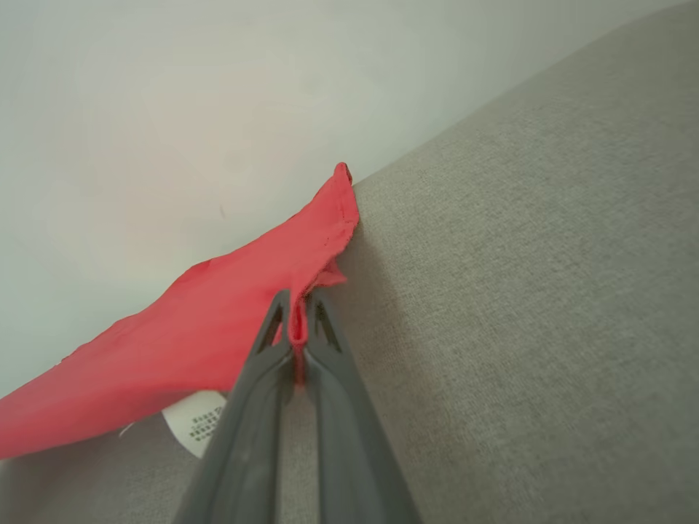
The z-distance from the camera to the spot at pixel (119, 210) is 45.8 centimeters.
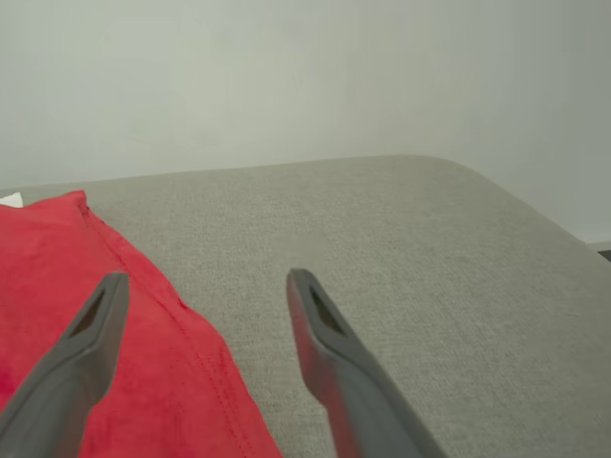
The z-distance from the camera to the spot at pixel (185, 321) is 21.7 centimeters.
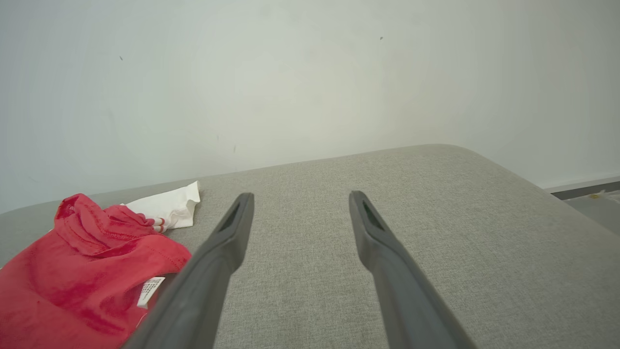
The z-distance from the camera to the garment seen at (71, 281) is 20.9 centimeters.
